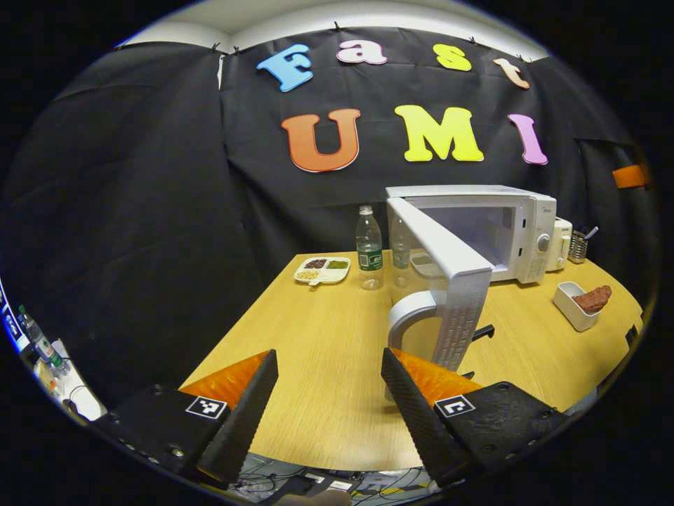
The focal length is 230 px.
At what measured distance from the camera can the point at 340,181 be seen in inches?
31.19

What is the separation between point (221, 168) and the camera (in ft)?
2.381

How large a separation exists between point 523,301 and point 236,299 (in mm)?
942

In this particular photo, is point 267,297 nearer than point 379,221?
Yes

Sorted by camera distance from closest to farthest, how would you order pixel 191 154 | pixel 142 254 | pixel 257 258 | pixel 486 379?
pixel 486 379 → pixel 142 254 → pixel 191 154 → pixel 257 258

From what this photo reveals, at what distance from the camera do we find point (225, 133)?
2.400ft

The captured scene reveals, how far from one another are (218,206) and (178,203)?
16.2cm

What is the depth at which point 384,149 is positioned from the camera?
74.6 cm

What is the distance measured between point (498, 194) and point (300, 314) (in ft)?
1.652

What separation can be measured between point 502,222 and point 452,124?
566mm

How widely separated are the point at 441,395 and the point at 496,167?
98.3 cm

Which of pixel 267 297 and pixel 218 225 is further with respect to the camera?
pixel 218 225

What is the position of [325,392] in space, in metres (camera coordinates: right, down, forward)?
(-0.015, 0.217, 0.253)

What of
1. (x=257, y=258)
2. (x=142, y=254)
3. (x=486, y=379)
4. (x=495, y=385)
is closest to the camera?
(x=495, y=385)

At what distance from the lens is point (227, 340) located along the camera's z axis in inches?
14.54

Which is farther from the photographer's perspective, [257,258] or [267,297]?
[257,258]

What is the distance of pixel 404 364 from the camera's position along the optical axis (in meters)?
0.116

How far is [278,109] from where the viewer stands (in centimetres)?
70.8

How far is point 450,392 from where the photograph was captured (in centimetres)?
7.8

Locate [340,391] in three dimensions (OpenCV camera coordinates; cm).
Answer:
(0.5, 21.4, 25.2)

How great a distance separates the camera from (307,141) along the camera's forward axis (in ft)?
2.466

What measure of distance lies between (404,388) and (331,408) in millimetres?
199

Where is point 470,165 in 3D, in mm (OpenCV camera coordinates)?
(529, -397, 717)
